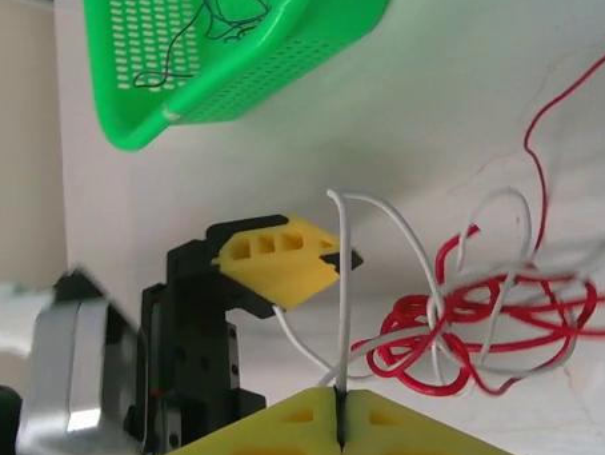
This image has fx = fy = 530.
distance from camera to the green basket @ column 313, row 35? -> ~11.7 in
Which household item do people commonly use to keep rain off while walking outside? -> An umbrella
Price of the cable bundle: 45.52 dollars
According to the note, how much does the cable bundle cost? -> The cable bundle costs 45.52 dollars.
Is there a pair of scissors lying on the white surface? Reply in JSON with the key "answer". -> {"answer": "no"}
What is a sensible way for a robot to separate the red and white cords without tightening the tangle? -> Hold one cord gently and ease its loops free a little at a time instead of pulling hard.
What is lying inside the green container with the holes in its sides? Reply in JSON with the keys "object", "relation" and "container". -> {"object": "thin dark wire", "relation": "in", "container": "green basket"}
